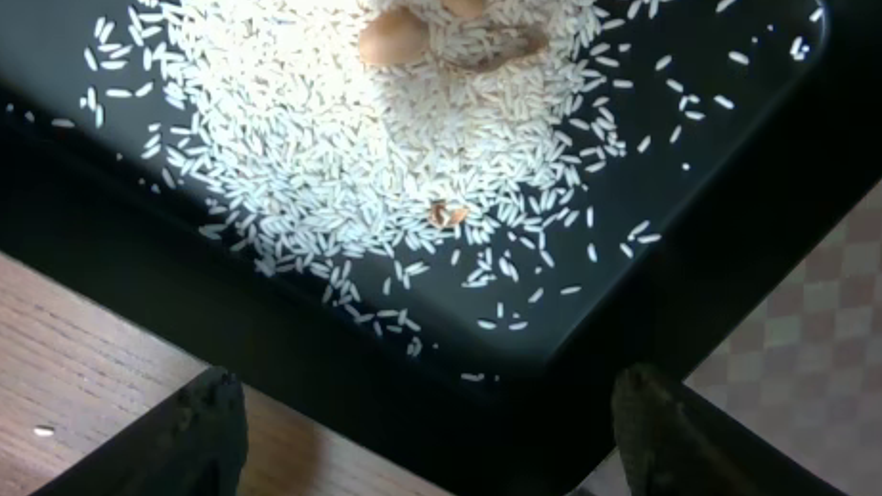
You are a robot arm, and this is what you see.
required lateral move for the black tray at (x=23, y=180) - left
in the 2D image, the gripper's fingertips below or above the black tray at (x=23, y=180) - below
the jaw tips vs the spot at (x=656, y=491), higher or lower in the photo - higher
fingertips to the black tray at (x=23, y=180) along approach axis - 0.081 metres
